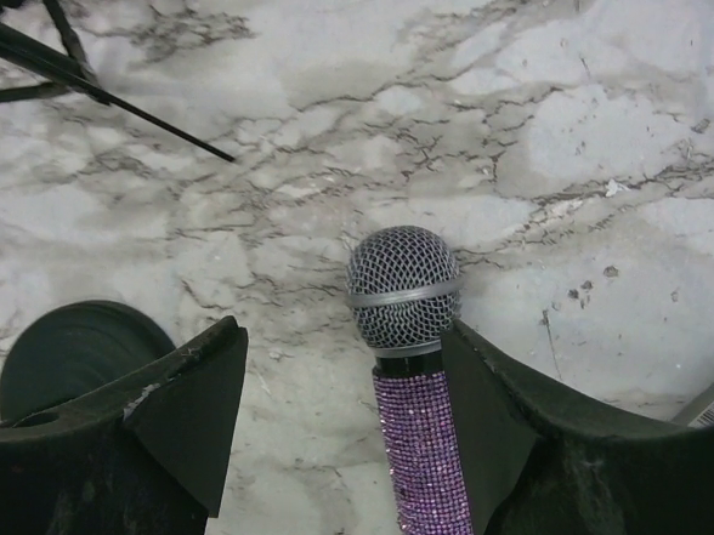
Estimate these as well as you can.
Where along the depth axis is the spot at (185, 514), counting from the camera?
3.9 in
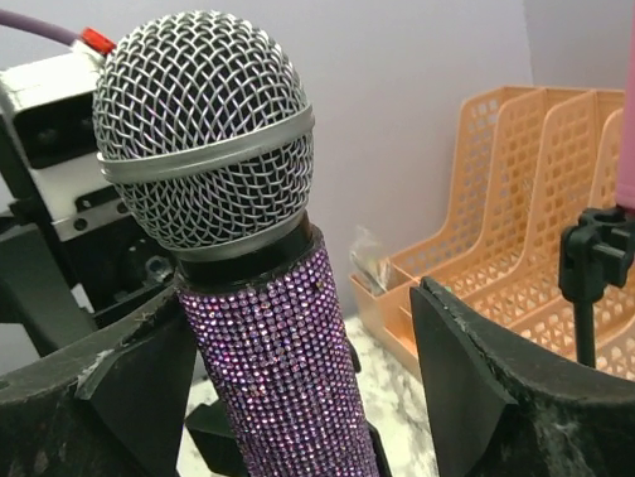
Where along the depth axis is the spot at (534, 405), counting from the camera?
2.4 in
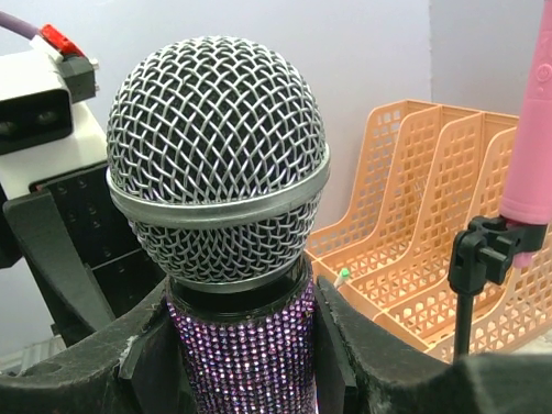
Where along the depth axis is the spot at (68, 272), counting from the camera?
7.6 in
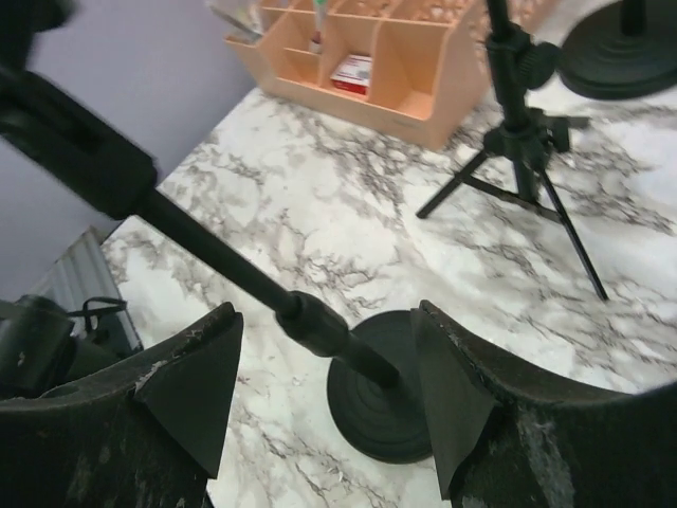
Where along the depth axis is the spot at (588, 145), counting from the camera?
13.1 in
